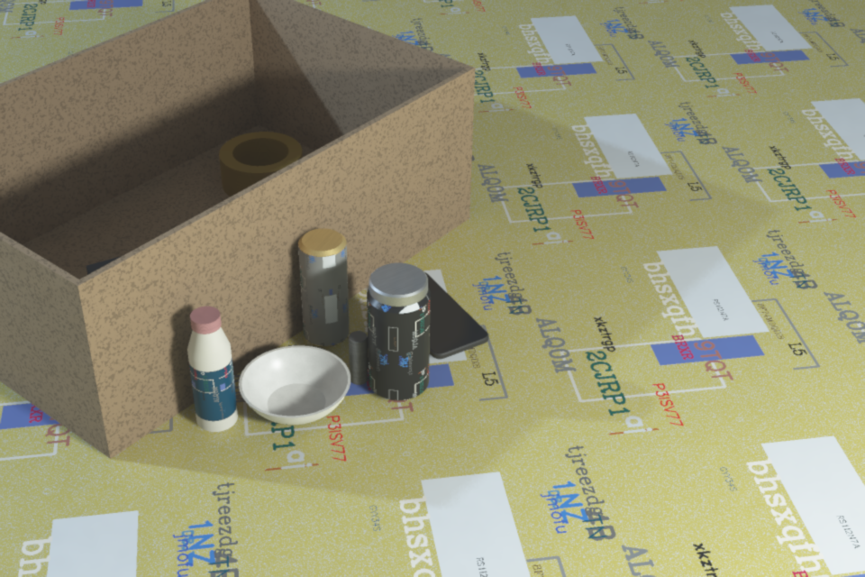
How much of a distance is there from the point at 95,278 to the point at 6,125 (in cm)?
43.1

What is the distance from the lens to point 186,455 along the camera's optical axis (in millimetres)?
1302

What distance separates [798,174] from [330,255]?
0.759 metres

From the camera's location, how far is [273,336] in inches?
56.50

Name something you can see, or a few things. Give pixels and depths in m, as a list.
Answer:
- cylinder (358, 357): 1.373 m

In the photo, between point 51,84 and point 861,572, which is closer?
point 861,572

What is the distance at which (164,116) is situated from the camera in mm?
1713

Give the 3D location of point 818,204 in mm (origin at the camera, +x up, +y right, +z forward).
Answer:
(115, 526, 1715)

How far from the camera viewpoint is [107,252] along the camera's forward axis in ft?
5.227

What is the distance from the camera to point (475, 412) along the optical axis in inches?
53.64

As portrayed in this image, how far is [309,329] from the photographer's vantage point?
1438 mm

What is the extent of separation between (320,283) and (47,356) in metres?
0.299

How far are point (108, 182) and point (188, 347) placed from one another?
0.479 meters

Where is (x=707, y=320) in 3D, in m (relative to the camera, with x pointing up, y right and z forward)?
(-0.038, 0.328, 1.501)

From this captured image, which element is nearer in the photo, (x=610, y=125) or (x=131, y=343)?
(x=131, y=343)

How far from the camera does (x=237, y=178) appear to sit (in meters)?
1.675

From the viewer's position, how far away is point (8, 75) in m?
1.994

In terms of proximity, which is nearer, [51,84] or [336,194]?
[336,194]
